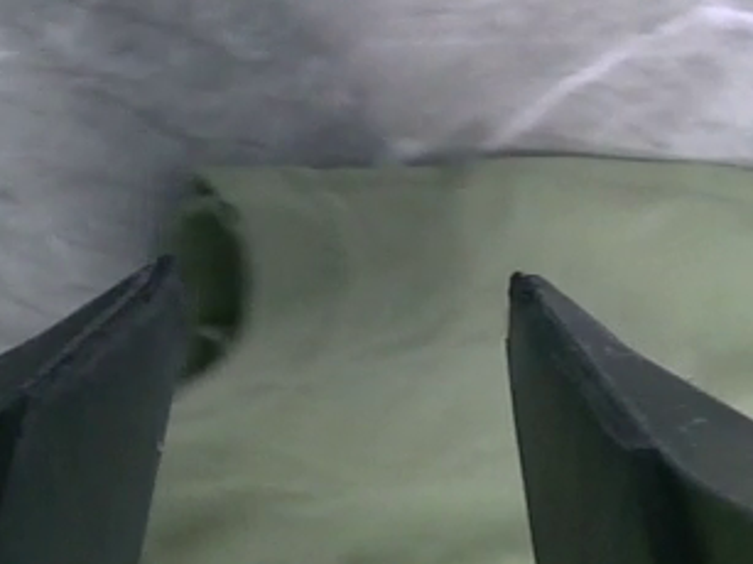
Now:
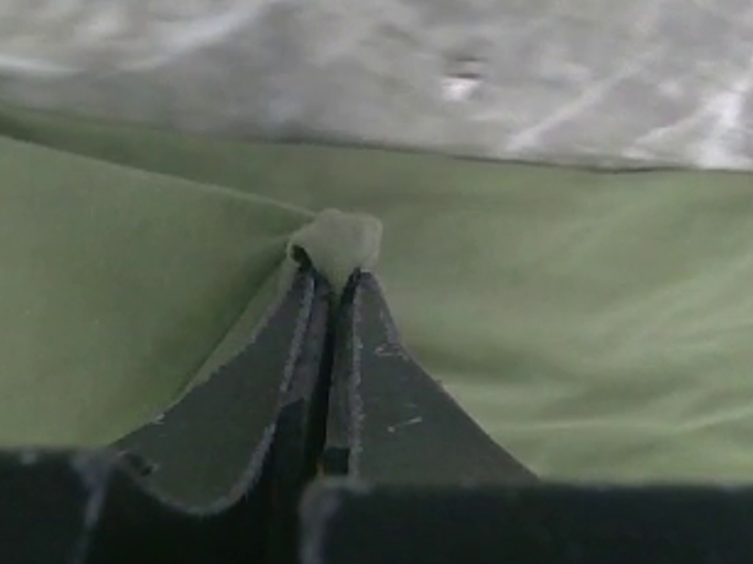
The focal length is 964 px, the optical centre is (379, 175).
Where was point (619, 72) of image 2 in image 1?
out of view
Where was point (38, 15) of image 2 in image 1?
out of view
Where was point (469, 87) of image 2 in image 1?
out of view
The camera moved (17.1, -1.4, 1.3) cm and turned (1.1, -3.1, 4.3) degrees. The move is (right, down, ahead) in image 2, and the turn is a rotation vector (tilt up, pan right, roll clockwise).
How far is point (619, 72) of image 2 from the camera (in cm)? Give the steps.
In image 1: out of view, so can't triangulate
Depth ≈ 25.7 cm
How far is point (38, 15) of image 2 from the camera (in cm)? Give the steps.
In image 1: out of view, so can't triangulate
Depth ≈ 19.6 cm
